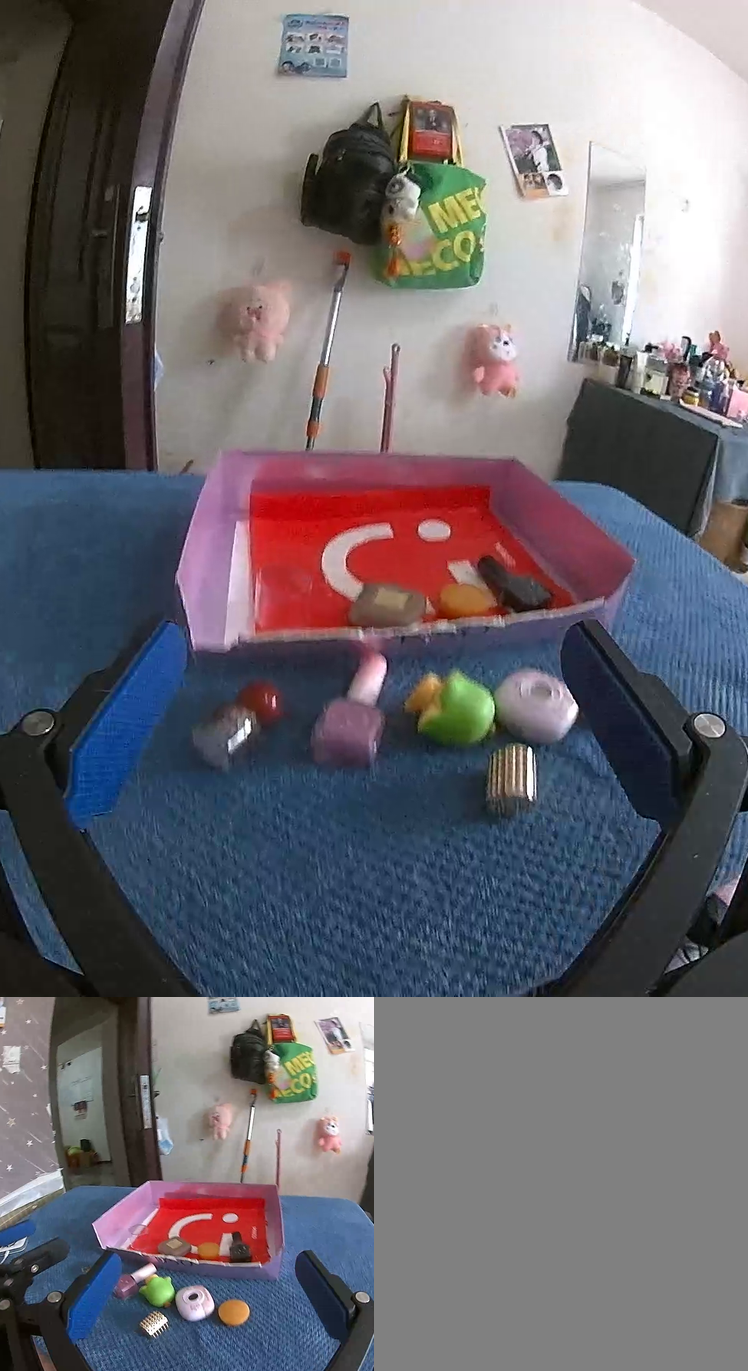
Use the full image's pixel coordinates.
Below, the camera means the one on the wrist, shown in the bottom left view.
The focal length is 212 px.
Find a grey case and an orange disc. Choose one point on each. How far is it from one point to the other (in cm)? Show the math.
Grey case: pixel (173, 1246), depth ≈ 34.9 cm
Orange disc: pixel (209, 1251), depth ≈ 34.0 cm
Gap in the image plane ≈ 6.0 cm
Depth gap = 34.9 − 34.0 = 0.9 cm
Total distance = √(gap in the image plane² + depth gap²) = √(6.0² + 0.9²) = 6.1 cm
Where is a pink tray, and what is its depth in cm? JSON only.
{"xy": [271, 1271], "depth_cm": 27.5}
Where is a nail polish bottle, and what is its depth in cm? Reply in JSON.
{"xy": [133, 1282], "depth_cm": 27.7}
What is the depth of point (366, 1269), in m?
0.26
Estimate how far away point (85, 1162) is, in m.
3.95
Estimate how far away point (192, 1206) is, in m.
0.50
